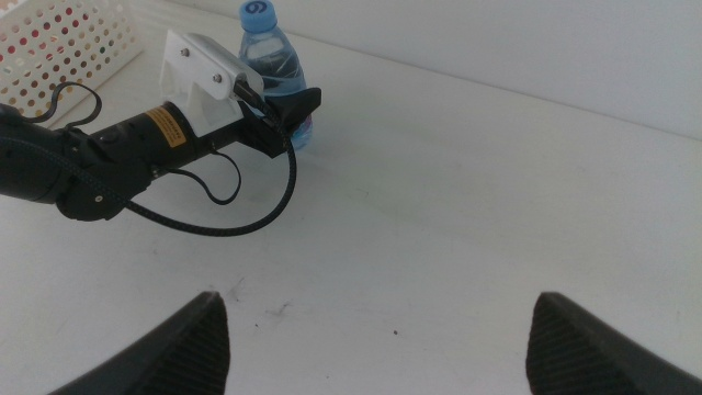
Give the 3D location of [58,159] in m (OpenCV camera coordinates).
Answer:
(-0.199, -0.028, 0.348)

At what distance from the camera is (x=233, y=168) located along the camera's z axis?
553 millimetres

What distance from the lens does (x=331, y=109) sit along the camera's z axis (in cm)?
60.8

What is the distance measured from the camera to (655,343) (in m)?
0.422

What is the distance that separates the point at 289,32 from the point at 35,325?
478mm

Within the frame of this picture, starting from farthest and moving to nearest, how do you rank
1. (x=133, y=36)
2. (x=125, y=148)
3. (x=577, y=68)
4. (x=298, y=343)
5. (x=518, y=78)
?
(x=133, y=36) → (x=518, y=78) → (x=577, y=68) → (x=298, y=343) → (x=125, y=148)

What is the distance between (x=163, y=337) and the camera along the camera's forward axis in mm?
92

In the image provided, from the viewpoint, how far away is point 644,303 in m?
0.445

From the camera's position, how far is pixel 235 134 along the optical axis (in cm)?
46.6

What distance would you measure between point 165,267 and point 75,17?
32.1 centimetres

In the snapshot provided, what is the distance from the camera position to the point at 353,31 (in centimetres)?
65.7

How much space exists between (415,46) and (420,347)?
383 mm

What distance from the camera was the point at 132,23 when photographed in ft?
2.155

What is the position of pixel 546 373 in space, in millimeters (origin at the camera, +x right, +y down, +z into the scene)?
(44, 38, 108)

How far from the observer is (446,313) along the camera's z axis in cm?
44.4

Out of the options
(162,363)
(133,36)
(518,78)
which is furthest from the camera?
(133,36)

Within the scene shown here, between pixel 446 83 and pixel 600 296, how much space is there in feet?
1.026

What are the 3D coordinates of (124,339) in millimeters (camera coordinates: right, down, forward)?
(-192, 122, 436)

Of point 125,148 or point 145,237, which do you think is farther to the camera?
point 145,237

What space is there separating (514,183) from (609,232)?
101mm

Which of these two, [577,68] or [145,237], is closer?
[145,237]

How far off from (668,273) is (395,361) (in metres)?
0.270

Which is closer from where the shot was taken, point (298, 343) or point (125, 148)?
point (125, 148)
